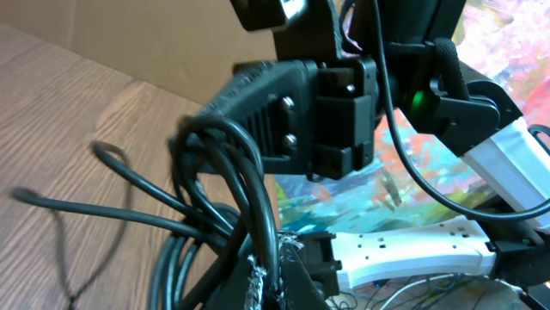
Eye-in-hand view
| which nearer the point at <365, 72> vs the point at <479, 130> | point at <365, 72> |
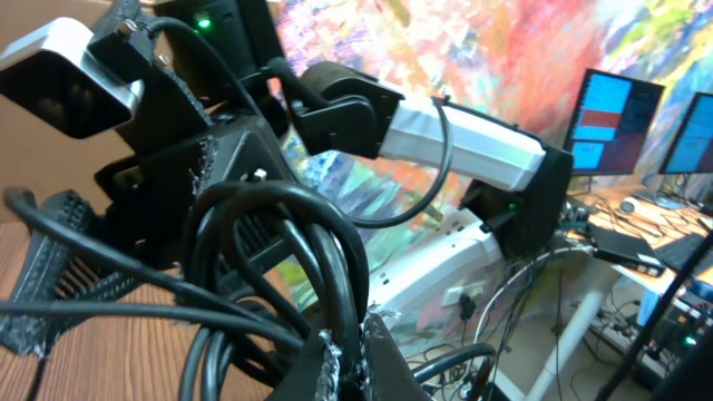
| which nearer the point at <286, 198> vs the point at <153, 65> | point at <286, 198> |
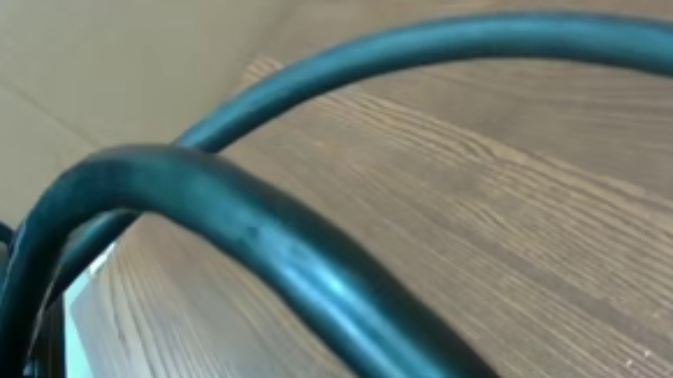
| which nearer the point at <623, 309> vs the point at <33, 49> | point at <623, 309> |
